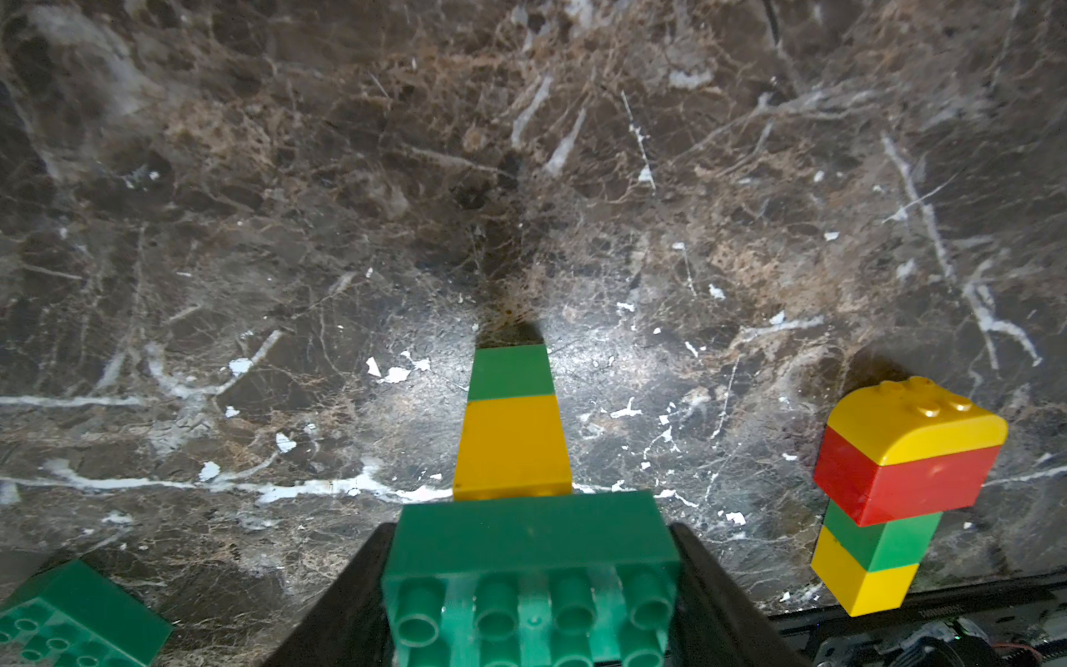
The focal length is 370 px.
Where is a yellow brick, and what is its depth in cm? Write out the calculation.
Location: (513, 462)
Endpoints: (459, 451), (565, 444)
Size in pixels = sqrt((565 - 459)^2 + (451 - 444)^2) = 106 px
Real size: about 3.2 cm
Distance from the camera = focal length * real size / size in pixels = 370 * 3.2 / 106 = 11.2 cm
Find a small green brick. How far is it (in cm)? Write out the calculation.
Location: (513, 371)
Endpoints: (472, 375), (550, 369)
Size in pixels = sqrt((550 - 472)^2 + (375 - 369)^2) = 78 px
Real size: about 3.1 cm
Distance from the camera = focal length * real size / size in pixels = 370 * 3.1 / 78 = 14.7 cm
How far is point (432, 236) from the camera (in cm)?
14.5
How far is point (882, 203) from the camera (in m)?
0.159
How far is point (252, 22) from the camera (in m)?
0.115
